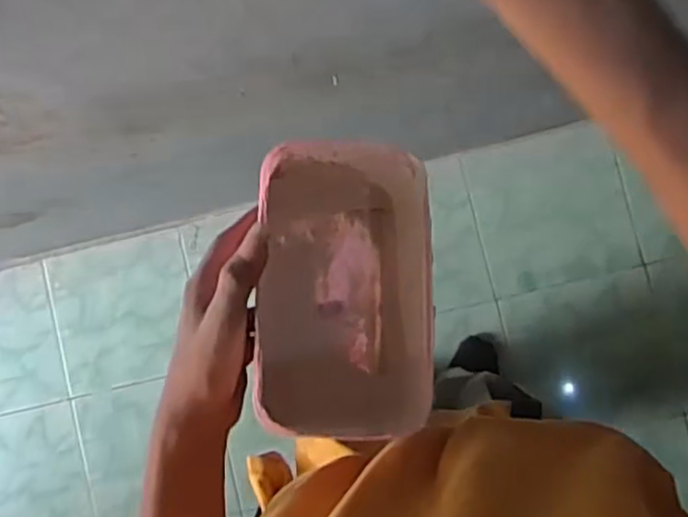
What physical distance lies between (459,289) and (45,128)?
908 millimetres

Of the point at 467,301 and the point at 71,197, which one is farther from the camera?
the point at 467,301

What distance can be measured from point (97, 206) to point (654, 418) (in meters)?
1.063

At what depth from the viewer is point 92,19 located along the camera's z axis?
57.3cm

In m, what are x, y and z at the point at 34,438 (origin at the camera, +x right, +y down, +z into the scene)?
(-0.626, 0.363, 1.459)

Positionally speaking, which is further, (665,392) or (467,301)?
(467,301)

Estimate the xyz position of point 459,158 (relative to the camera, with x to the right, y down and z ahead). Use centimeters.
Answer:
(23.0, -19.8, 143.0)

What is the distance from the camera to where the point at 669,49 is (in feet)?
1.125

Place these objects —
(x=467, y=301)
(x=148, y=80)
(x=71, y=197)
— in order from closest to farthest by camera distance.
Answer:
(x=148, y=80), (x=71, y=197), (x=467, y=301)

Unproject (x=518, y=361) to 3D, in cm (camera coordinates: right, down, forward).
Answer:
(34.8, 20.5, 143.7)

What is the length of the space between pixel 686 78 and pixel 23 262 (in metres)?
1.425

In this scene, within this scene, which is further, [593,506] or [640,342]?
[640,342]

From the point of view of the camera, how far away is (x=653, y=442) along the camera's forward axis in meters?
1.332

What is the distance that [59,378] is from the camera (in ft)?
4.879

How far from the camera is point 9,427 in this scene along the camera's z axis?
4.844ft

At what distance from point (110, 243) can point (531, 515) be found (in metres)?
1.298

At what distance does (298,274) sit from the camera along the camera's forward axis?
0.513 meters

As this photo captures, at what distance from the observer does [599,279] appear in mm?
1365

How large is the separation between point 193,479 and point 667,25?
36.5 centimetres

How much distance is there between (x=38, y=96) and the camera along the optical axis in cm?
69.3

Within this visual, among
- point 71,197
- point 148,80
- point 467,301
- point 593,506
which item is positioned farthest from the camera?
point 467,301

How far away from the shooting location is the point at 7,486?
1.433 m

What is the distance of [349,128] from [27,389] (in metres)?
0.900
